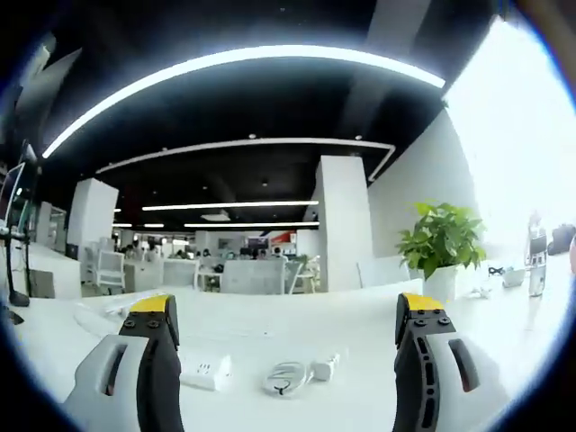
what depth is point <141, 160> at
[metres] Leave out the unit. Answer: 2.6
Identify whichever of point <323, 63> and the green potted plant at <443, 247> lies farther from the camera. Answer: point <323, 63>
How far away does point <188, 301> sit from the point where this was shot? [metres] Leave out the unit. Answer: 0.7
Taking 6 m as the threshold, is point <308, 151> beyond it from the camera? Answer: no
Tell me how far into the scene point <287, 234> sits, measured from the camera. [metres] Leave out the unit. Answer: 4.5
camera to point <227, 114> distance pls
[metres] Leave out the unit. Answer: 2.0
